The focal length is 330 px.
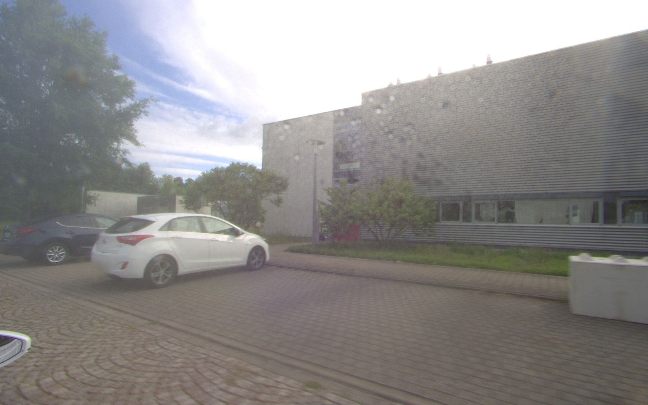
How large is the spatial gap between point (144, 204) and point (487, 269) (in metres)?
43.3

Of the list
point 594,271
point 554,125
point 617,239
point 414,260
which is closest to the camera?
point 594,271

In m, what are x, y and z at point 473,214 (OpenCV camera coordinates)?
(7.27, 0.25, 16.17)

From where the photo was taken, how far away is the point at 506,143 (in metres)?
15.4

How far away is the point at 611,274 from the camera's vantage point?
4.83 m

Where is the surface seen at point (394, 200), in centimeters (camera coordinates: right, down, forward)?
(264, -28, 1251)

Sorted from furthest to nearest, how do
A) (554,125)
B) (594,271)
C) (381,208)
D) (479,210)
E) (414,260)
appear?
(479,210)
(554,125)
(381,208)
(414,260)
(594,271)

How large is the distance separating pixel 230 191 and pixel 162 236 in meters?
7.91

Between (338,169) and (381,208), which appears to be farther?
(338,169)

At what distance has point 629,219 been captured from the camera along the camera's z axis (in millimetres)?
14715

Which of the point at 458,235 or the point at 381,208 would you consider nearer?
the point at 381,208

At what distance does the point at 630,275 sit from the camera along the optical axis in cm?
472

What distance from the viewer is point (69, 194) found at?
16285 millimetres

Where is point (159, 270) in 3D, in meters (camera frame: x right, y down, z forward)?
(-3.27, 1.18, 6.58)

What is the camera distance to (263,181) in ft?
50.4

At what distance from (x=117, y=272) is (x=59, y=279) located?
2.13m

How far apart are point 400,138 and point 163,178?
6812 cm

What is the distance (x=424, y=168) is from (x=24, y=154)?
17900mm

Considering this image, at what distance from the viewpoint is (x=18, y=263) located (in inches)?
374

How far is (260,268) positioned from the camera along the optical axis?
884 centimetres

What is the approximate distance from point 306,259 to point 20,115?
15.6 meters

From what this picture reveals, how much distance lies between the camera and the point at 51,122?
547 inches

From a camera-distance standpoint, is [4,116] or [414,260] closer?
[414,260]
